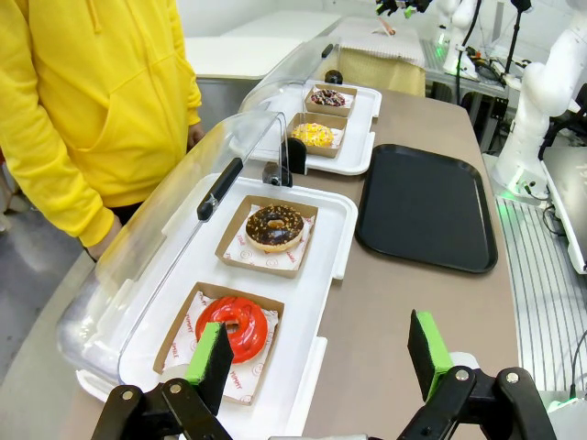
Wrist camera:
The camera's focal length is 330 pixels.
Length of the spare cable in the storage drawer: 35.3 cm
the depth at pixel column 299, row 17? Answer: about 1990 millimetres
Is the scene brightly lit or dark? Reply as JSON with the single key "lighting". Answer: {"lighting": "bright"}
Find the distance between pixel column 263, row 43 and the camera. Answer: about 1231 millimetres
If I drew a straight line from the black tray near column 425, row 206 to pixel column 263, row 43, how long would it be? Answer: about 1055 millimetres
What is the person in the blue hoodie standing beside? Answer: The hoodie is actually yellow, and the person wearing it is standing beside the table with the donut trays.
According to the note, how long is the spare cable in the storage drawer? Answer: 35.3 cm
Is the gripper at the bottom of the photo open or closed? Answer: It is open
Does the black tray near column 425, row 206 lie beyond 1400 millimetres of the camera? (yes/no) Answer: no
